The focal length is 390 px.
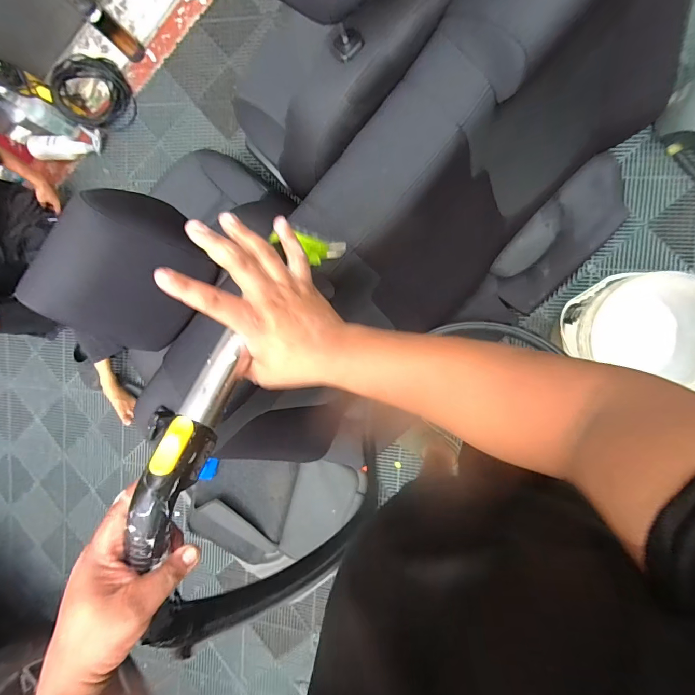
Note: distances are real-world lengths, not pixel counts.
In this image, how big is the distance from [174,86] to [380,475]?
1.64m

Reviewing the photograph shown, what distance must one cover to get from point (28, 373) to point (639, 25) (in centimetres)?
216.5

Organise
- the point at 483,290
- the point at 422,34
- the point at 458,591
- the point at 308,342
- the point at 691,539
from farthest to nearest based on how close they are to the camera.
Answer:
1. the point at 483,290
2. the point at 422,34
3. the point at 308,342
4. the point at 458,591
5. the point at 691,539

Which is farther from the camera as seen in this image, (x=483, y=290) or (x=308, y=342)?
(x=483, y=290)

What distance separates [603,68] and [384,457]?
46.83 inches

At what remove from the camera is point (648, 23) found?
0.66m

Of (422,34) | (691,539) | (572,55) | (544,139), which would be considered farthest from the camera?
(544,139)

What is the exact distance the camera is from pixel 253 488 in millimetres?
1416

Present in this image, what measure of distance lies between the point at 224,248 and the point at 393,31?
429 mm

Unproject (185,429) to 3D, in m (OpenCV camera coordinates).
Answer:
(-0.140, 0.071, 0.335)

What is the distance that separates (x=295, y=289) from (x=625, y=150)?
1360 mm

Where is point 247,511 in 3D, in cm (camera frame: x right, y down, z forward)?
(-36.5, 59.9, 141.5)

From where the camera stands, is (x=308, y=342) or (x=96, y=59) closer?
(x=308, y=342)

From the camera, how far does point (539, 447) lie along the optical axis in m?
0.30

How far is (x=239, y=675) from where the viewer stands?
1.48 metres

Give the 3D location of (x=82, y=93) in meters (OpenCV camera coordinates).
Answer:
(-1.010, -0.968, 1.475)

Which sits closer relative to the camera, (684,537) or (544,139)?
(684,537)

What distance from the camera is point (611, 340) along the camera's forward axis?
0.93 meters

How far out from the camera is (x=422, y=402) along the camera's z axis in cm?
35.1

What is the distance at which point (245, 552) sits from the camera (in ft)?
4.76

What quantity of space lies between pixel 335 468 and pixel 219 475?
1.578 ft

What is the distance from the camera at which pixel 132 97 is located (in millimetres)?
1484

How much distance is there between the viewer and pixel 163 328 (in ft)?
2.07
